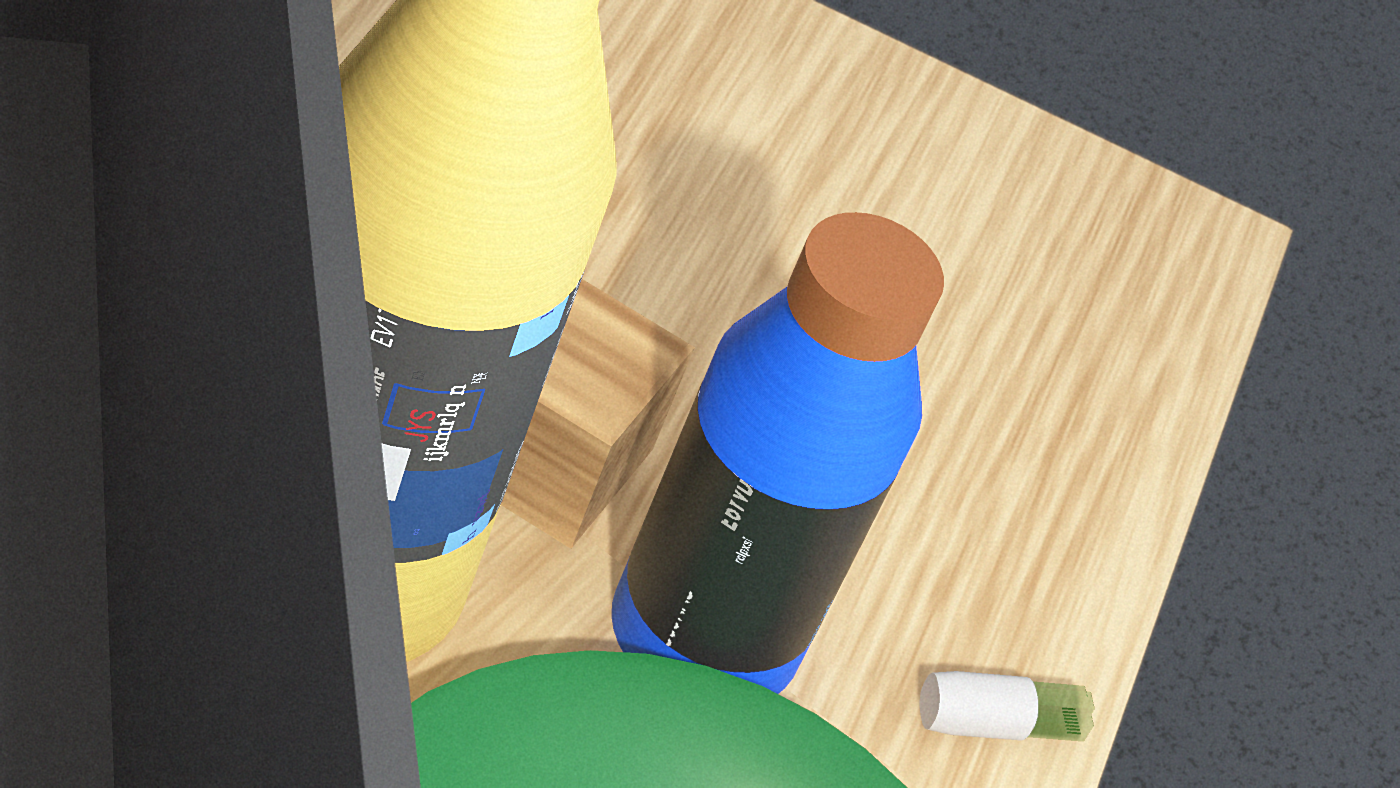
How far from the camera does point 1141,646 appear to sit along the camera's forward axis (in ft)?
2.36

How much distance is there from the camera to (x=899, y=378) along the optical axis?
23.79 inches

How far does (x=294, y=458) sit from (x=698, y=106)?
39.5cm

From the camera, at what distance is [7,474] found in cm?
65.5

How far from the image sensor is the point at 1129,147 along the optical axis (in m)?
2.09

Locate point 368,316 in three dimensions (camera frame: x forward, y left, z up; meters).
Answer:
(0.567, 0.065, 0.015)

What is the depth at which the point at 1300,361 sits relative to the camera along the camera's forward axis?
78.29 inches

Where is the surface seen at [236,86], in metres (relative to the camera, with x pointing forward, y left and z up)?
(0.503, 0.081, 0.053)

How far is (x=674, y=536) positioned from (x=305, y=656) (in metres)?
0.24

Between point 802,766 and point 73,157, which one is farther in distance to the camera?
point 73,157

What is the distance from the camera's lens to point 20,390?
67.2 cm

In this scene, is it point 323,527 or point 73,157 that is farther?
point 73,157

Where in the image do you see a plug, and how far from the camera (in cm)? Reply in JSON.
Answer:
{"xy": [1004, 707], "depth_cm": 67.7}

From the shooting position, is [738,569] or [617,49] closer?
[738,569]

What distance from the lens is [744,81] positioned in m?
0.82

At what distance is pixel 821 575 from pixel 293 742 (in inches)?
9.41

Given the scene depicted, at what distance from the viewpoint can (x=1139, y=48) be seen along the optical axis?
2.17m

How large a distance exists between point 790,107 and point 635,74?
45 millimetres
